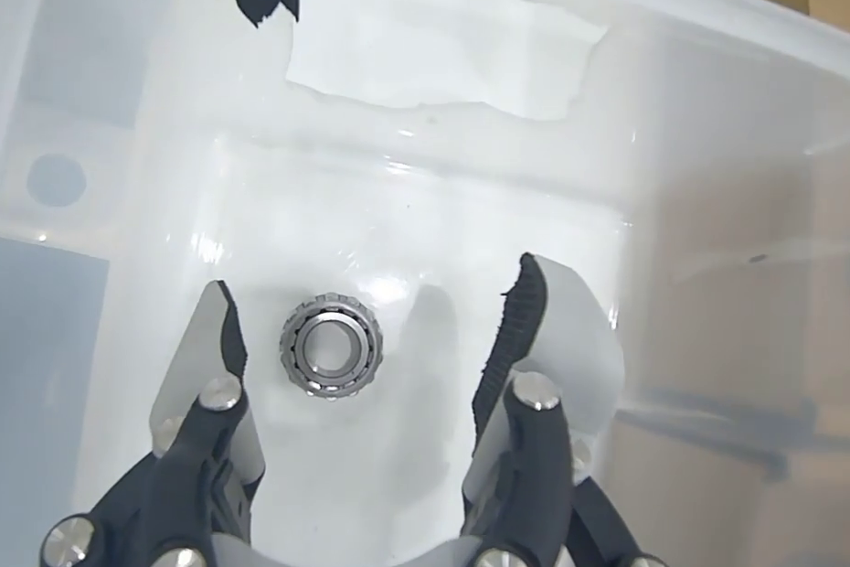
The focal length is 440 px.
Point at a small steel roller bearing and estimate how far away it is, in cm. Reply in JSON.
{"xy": [334, 356], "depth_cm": 16.0}
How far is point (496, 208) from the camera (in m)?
0.17
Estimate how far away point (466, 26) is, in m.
0.18
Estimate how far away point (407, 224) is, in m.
0.17
